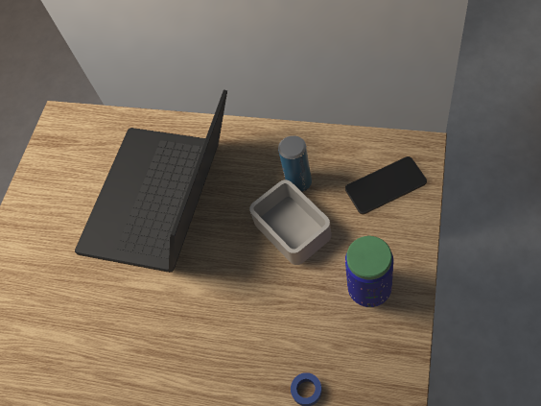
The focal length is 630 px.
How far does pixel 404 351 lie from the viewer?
43.41 inches

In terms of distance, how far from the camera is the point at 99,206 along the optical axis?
1327mm

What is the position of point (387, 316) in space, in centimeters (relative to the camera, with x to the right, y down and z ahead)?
(21.2, 20.6, 113.8)

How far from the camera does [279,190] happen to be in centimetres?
124.9

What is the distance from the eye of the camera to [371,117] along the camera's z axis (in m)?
1.597

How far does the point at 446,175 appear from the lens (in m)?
2.256

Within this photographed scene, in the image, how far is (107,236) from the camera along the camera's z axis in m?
1.290

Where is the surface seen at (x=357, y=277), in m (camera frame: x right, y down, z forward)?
(0.145, 0.125, 1.047)

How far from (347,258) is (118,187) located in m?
0.550

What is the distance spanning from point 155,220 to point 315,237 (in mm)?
337

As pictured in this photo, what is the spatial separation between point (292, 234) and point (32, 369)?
0.539 m

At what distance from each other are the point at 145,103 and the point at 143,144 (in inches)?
15.27

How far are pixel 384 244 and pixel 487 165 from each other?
1.357m

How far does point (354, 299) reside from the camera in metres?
1.148

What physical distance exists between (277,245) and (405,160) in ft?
1.048

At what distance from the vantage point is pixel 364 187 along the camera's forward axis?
126.4cm

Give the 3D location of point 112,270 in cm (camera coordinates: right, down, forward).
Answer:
(-31.0, 13.2, 126.5)

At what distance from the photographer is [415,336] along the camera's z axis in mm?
1113
